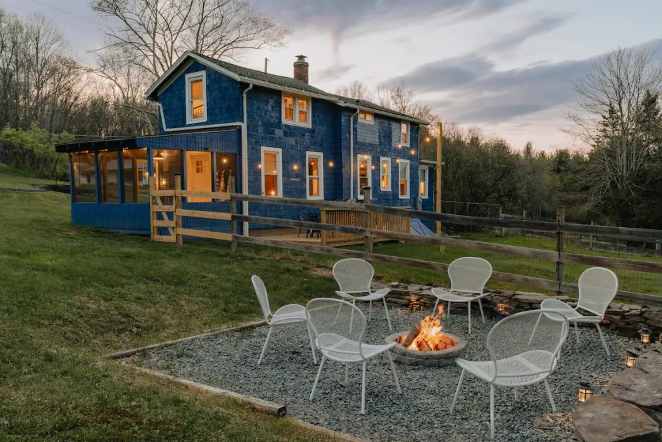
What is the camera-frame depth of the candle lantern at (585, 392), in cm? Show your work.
Edges: (582, 382), (582, 402)
Actual span parallel to the image plane ≈ 18.7 cm
Apparent span = 402 − 382 = 20 px
Focal length ≈ 460 px
Depth = focal length × actual span / apparent span = 460 × 18.7 / 20 = 430.1 cm
